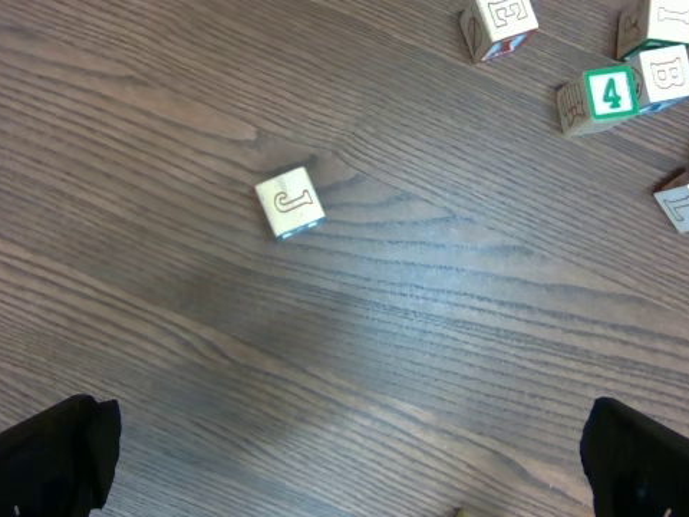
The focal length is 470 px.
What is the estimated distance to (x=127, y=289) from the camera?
0.901 feet

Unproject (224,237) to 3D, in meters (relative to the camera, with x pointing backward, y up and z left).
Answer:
(-0.281, 0.013, 0.073)

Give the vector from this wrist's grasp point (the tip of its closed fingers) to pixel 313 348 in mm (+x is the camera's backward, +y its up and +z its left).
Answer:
(-187, -20, 16)

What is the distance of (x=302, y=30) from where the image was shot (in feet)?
0.956

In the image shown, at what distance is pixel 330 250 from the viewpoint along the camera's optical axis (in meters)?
0.286

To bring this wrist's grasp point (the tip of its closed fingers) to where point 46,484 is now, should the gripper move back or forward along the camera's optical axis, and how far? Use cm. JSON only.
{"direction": "back", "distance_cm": 2.0}

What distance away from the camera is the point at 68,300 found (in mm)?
271

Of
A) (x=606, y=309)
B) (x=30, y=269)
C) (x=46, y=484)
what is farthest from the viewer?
(x=606, y=309)

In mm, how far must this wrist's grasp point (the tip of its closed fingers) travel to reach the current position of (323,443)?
201

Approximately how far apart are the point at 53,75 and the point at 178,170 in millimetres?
96

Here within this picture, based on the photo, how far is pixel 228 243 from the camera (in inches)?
11.06

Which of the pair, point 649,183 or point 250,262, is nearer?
point 250,262

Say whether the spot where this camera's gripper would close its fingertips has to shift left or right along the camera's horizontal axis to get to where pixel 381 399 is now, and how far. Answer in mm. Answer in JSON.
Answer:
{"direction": "right", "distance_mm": 25}

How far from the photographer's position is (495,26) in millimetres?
269

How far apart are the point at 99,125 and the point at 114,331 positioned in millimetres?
124

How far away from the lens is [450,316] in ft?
0.951

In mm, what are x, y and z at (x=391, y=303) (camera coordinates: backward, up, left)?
(-287, -28, -28)

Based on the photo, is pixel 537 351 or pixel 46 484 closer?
pixel 46 484

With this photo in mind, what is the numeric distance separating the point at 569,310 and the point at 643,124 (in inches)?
5.22

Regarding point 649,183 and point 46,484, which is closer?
point 46,484

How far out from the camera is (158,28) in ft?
0.932

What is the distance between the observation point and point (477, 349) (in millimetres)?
290

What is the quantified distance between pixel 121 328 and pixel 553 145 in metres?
0.291

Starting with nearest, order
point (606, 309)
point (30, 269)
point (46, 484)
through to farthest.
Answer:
point (46, 484)
point (30, 269)
point (606, 309)

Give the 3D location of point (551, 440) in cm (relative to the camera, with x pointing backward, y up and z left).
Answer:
(-29.1, -11.3, -12.9)

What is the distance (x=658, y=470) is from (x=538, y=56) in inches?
11.53

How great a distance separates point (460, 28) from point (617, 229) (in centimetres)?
16.4
